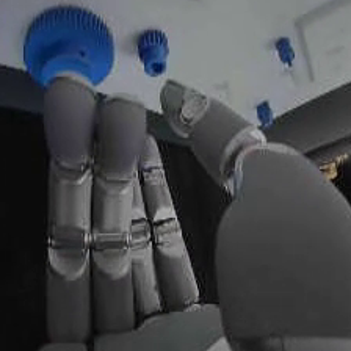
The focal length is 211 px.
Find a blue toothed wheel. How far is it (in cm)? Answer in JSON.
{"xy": [69, 46], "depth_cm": 9.8}
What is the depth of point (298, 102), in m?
0.285
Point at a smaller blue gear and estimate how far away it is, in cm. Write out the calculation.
Position in the image: (152, 49)
Opposite edges: (152, 30), (152, 75)
Size in pixels = 75 - 30 = 45 px
Physical size: about 2.6 cm
Depth = focal length * physical size / size in pixels = 211 * 2.6 / 45 = 12.2 cm
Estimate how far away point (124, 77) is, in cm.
16.2
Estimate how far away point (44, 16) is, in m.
0.086
